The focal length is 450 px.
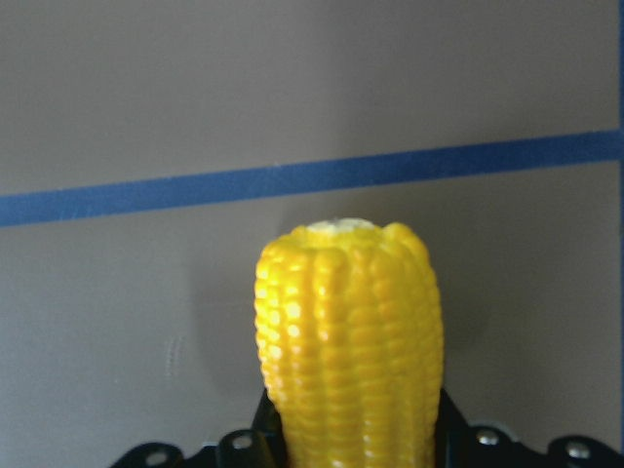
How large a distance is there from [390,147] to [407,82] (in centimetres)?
2.1

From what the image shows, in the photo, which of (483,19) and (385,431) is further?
(483,19)

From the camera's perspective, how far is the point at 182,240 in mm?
149

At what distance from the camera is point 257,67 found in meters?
0.139

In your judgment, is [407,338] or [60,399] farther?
[60,399]

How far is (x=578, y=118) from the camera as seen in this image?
0.144 meters

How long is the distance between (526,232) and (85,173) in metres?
0.145

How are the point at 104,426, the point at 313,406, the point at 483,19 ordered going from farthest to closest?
the point at 104,426 → the point at 483,19 → the point at 313,406

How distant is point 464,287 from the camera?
0.153m

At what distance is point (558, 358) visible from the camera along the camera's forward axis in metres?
0.158

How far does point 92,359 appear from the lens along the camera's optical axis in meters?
0.155

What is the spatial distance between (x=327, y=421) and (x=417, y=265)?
0.045 m

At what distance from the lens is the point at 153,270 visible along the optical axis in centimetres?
15.0

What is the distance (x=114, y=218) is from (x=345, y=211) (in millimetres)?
75

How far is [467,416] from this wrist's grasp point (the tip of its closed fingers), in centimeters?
4.3

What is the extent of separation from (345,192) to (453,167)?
0.118 feet

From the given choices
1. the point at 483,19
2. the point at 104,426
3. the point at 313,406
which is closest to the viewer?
the point at 313,406

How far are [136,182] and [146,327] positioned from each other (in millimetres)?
49

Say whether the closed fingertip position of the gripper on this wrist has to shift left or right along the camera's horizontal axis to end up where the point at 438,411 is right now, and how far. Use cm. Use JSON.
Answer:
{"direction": "right", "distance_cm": 2.1}

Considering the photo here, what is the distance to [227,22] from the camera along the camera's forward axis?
13.7 cm

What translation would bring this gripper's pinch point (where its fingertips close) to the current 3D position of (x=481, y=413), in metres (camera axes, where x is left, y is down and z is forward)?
(-0.047, 0.006, 0.000)

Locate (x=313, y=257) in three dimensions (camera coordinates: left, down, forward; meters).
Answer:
(0.001, 0.006, 0.110)

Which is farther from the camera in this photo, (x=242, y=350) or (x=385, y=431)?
(x=242, y=350)

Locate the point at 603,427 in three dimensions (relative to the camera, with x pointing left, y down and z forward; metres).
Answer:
(-0.104, 0.071, 0.163)

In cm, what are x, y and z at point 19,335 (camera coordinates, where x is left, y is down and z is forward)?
(10.1, 3.5, 15.3)

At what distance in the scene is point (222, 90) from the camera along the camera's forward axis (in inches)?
5.51
